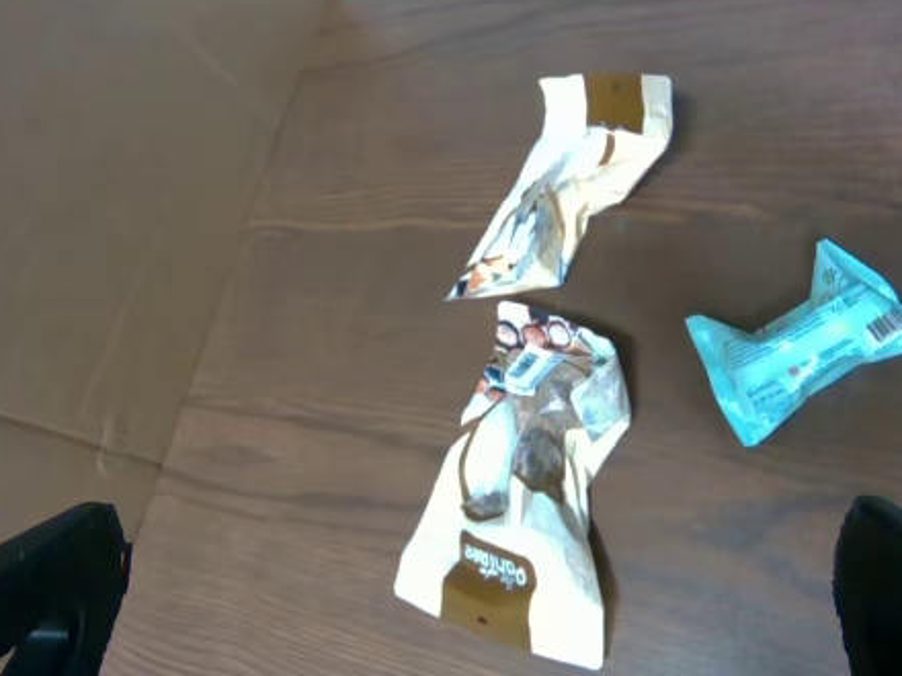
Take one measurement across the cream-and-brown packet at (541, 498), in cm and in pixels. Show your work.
Physical size ≈ 20.1 cm
Edges: (492, 635), (600, 337)
Size in pixels = √((600 − 492)² + (635 − 337)²) = 317 px
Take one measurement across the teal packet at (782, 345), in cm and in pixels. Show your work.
Physical size ≈ 11.3 cm
Edges: (712, 384), (890, 286)
Size in pixels = √((890 − 712)² + (384 − 286)²) = 203 px
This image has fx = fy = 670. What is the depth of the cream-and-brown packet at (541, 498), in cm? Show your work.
Depth = focal length × physical size ÷ size in pixels = 670 × 20.1 ÷ 317 = 42.5 cm
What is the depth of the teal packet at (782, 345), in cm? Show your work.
Depth = focal length × physical size ÷ size in pixels = 670 × 11.3 ÷ 203 = 37.3 cm
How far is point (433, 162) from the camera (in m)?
0.627
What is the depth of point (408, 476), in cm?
50.8
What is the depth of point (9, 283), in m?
0.505
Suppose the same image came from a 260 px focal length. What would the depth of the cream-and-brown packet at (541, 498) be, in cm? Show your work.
Depth = focal length × physical size ÷ size in pixels = 260 × 20.1 ÷ 317 = 16.5 cm
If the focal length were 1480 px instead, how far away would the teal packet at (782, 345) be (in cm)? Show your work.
Depth = focal length × physical size ÷ size in pixels = 1480 × 11.3 ÷ 203 = 82.4 cm
